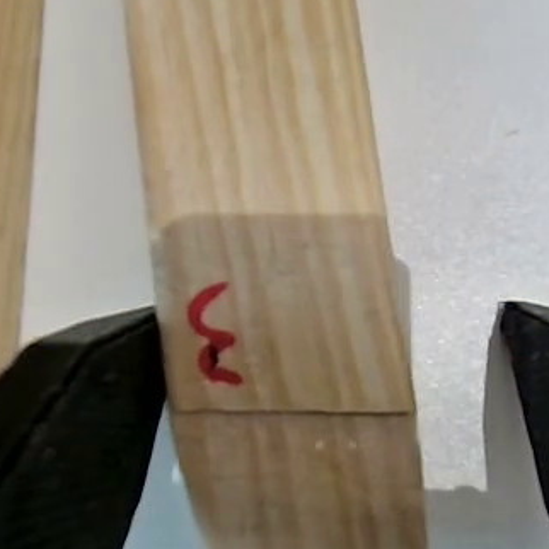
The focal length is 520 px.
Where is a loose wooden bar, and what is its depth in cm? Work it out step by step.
Location: (268, 184)
Edge pixels: (150, 233), (384, 207)
Size in pixels = √((384 - 150)² + (233 - 207)²) = 235 px
Actual size ≈ 3.9 cm
Depth = focal length × actual size / size in pixels = 520 × 3.9 / 235 = 8.6 cm
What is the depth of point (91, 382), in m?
0.074
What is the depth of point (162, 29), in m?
0.088
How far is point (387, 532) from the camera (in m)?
0.083
